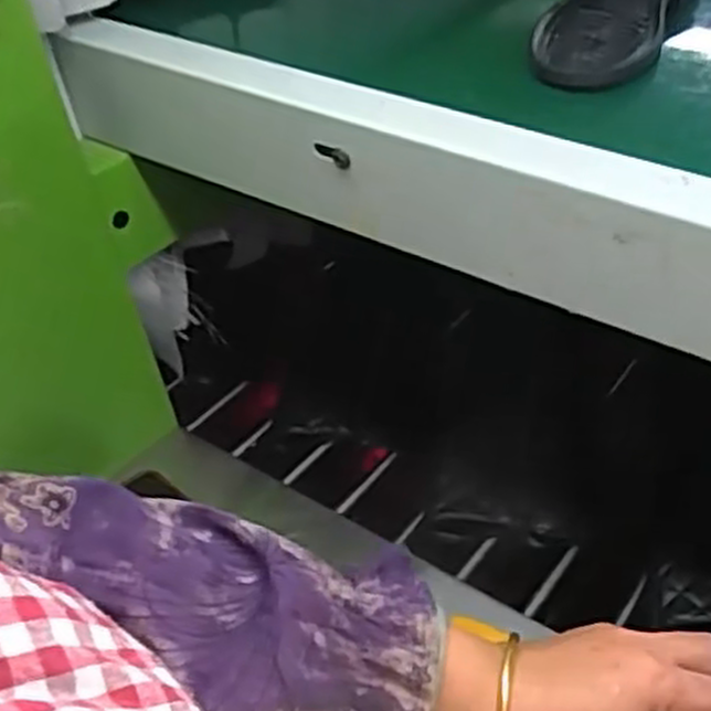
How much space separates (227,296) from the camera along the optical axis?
0.886m

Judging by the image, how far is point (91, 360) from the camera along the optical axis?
734 mm

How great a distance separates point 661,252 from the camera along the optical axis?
41.0cm

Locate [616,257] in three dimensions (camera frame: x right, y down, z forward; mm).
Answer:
(134, -50, 430)

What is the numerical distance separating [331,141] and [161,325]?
0.321 metres

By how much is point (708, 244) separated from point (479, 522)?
1.238 ft

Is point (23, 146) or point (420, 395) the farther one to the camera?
point (420, 395)

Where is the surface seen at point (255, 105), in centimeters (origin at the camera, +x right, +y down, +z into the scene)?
(-6.0, -15.4, 55.0)

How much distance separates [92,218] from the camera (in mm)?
678

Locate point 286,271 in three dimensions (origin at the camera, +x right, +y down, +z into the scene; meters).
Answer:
(-0.070, -0.089, 0.938)

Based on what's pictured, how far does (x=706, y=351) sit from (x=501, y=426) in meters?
0.510

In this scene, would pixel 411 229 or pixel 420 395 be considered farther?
pixel 420 395

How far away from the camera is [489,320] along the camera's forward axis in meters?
0.884

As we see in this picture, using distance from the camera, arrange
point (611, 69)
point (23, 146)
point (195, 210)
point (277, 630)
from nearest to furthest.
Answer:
point (277, 630)
point (611, 69)
point (23, 146)
point (195, 210)

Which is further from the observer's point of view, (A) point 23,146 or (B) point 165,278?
(B) point 165,278

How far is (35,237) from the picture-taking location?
64.8 centimetres

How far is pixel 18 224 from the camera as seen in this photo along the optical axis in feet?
2.075

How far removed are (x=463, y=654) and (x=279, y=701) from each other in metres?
0.088

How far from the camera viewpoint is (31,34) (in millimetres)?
597

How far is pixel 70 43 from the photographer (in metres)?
0.644

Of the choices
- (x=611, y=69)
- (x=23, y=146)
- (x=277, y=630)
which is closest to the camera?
(x=277, y=630)

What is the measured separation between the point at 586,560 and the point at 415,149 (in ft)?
1.257

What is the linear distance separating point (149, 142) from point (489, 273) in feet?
0.963
